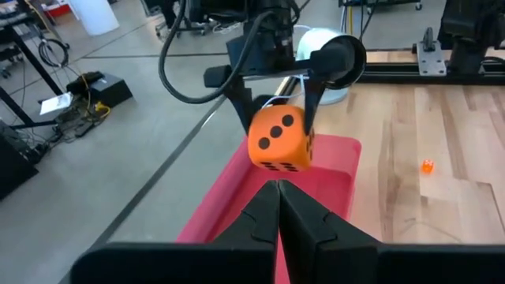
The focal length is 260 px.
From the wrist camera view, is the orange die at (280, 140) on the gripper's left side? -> nope
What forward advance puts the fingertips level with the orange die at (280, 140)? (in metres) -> Estimated 0.215 metres.
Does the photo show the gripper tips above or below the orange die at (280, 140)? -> In the photo, the gripper tips are below the orange die at (280, 140).
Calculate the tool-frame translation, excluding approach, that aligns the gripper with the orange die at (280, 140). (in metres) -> You'd move 0.022 metres to the right and 0.053 metres down.
